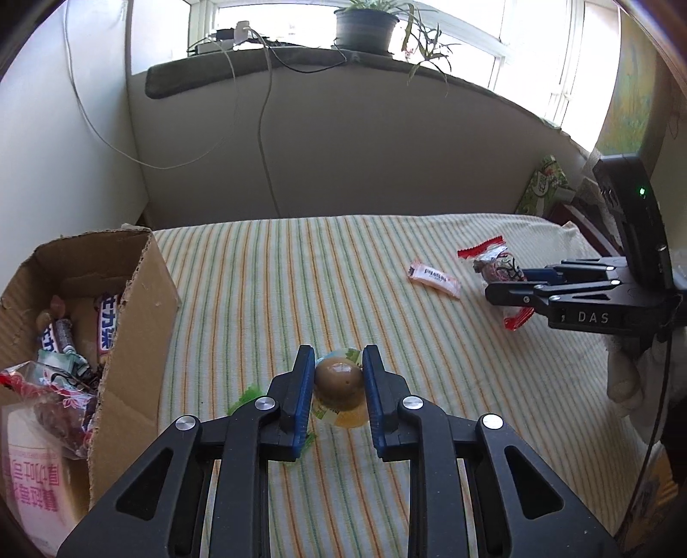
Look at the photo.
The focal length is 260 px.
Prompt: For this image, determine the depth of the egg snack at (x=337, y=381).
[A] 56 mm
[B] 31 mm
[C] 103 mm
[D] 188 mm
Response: C

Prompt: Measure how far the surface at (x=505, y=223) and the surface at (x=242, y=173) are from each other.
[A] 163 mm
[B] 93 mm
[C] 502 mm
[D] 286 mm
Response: C

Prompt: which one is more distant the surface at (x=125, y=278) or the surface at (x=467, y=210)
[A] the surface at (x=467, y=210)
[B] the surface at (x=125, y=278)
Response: A

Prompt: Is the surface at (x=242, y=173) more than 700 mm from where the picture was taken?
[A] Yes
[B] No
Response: B

